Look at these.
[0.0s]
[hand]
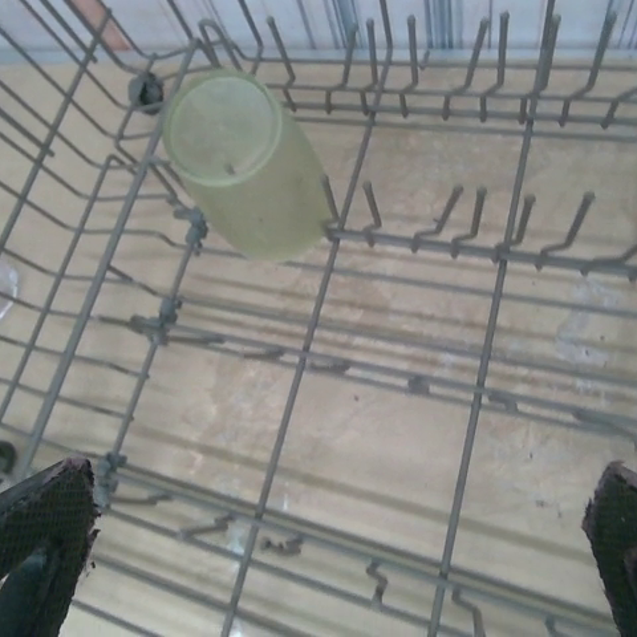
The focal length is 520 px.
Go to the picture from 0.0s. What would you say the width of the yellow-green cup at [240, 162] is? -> The yellow-green cup at [240, 162] is roughly 6.4 centimeters across.
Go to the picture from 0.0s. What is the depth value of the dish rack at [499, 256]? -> Relative to the camera, the dish rack at [499, 256] sits at a depth of 33.5 centimeters.
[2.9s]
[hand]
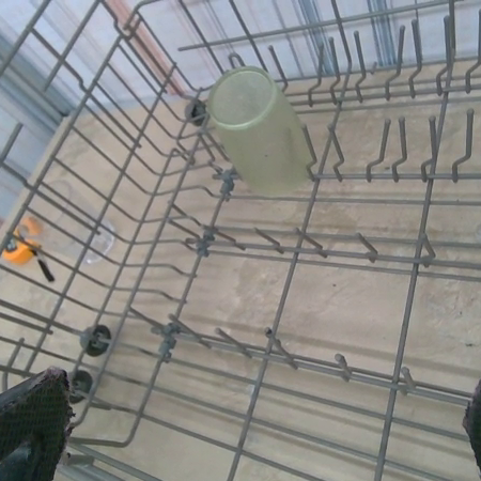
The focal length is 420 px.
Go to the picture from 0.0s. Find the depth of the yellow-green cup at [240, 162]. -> In camera coordinates, the yellow-green cup at [240, 162] has a depth of 24.1 centimeters.
